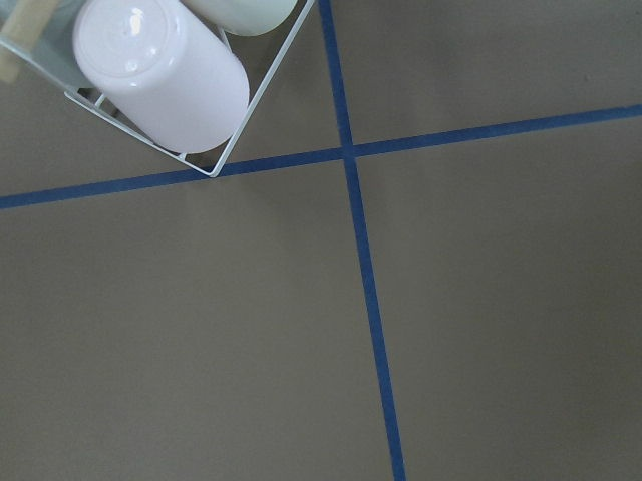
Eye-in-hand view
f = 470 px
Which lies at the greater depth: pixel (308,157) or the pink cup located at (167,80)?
pixel (308,157)
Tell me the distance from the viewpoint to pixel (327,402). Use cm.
38.1 cm
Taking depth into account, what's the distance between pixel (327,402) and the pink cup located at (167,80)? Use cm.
27.2 cm
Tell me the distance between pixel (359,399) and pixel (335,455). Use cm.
5.0 cm
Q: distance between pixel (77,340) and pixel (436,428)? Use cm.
30.1 cm
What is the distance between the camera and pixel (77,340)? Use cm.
37.7 cm
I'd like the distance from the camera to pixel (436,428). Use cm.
38.2 cm
